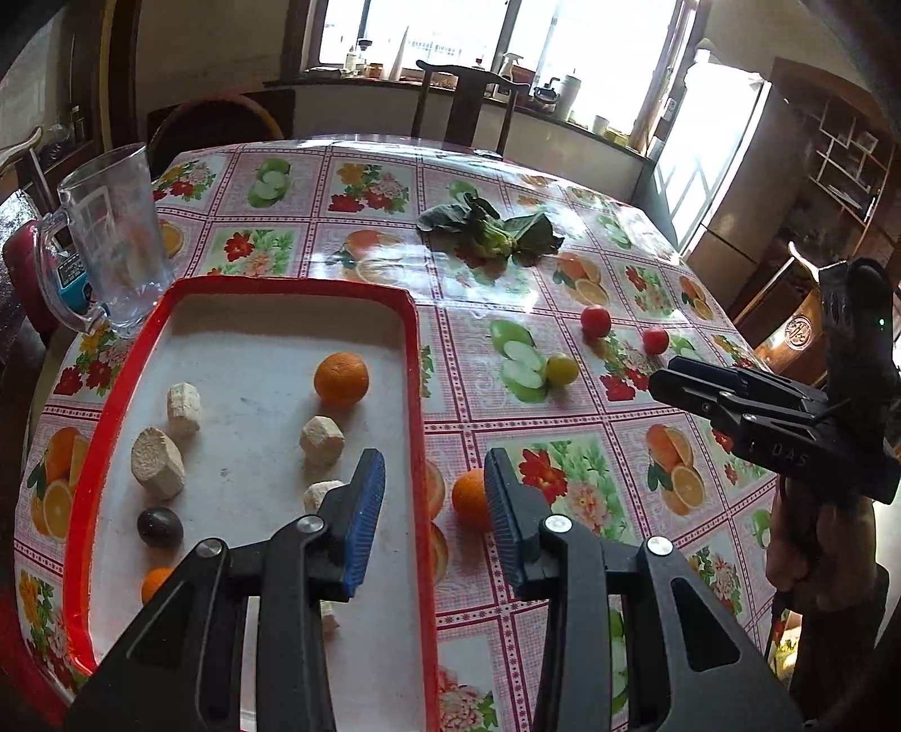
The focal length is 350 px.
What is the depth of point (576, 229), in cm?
44.1
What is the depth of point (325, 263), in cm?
31.2
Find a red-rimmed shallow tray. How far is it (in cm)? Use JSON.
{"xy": [248, 342], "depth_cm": 23.5}
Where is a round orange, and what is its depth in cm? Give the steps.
Location: (342, 377)
Endpoints: (313, 380), (369, 380)
Apparent size = 369 - 313 = 56 px
Real size ≈ 3.4 cm
Distance = focal length * real size / apparent size = 350 * 3.4 / 56 = 21.2 cm
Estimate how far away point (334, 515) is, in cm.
8.3
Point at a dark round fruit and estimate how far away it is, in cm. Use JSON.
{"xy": [161, 530], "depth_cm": 12.5}
